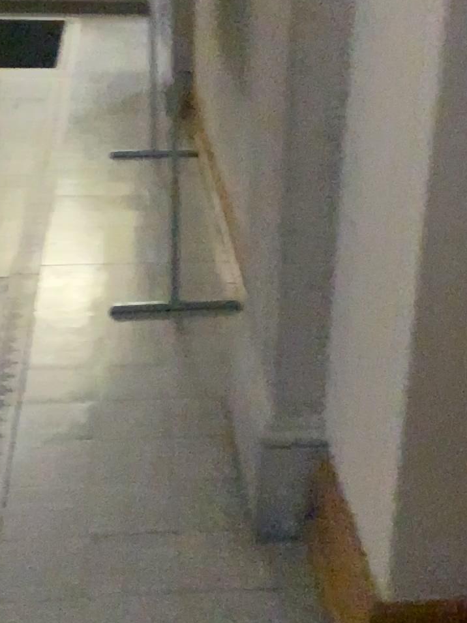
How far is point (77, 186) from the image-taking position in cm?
452

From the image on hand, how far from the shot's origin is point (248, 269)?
2.23 m

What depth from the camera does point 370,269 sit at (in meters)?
1.85

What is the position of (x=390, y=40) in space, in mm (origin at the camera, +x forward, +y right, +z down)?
(1679, 258, -445)

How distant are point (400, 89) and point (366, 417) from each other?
61cm

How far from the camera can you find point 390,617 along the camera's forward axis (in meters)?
1.84

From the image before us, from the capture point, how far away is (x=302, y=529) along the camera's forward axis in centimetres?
230

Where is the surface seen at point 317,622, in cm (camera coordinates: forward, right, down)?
(208, 17, 61)

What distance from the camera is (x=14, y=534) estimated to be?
2315mm

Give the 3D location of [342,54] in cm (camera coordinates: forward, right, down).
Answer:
(193, 20, -48)

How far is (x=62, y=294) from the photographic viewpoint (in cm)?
350

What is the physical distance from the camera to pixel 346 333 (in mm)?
2055

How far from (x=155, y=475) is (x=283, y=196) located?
0.84m

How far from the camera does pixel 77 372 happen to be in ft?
9.83
